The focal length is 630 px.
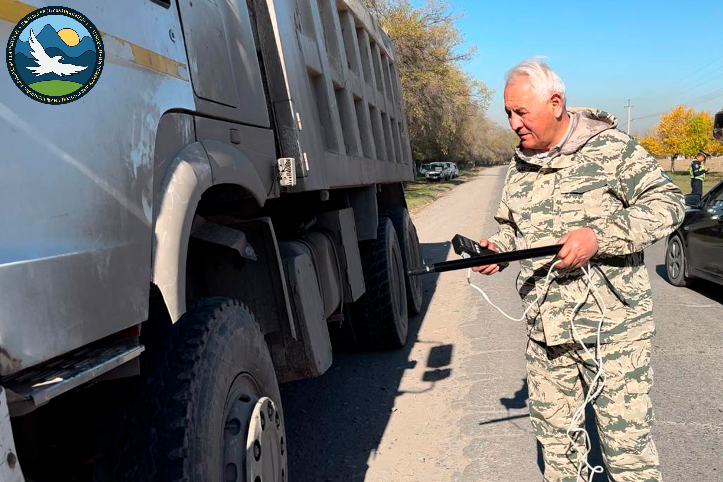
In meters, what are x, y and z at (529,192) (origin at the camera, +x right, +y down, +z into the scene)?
(0.68, -0.20, 2.55)

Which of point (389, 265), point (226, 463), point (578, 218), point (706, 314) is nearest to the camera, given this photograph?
point (226, 463)

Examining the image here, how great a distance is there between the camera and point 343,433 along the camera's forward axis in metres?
4.03

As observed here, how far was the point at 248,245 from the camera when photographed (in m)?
2.54

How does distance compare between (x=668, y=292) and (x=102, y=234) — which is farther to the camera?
(x=668, y=292)

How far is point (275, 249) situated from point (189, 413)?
1.04 m

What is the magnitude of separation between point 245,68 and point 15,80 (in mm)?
1407

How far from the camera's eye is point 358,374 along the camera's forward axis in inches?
200

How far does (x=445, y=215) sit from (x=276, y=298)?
17.8 metres

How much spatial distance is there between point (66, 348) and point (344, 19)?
12.7ft

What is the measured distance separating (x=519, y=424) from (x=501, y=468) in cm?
64

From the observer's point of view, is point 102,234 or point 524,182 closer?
point 102,234

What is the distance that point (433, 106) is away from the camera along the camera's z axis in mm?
29406

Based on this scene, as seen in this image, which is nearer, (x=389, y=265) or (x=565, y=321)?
(x=565, y=321)

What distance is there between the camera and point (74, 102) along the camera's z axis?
4.60 feet

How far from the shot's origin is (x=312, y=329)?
2.98 meters

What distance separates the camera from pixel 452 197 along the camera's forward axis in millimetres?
30609

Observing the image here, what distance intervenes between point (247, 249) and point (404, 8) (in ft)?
86.5

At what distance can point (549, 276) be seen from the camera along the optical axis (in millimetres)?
2463

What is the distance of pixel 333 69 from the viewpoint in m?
4.00

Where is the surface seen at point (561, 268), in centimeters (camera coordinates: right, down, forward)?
(74, 10, 231)

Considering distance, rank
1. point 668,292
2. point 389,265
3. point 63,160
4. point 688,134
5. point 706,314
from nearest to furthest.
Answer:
point 63,160
point 389,265
point 706,314
point 668,292
point 688,134

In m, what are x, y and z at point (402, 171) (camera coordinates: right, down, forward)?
(0.46, -0.78, 7.02)
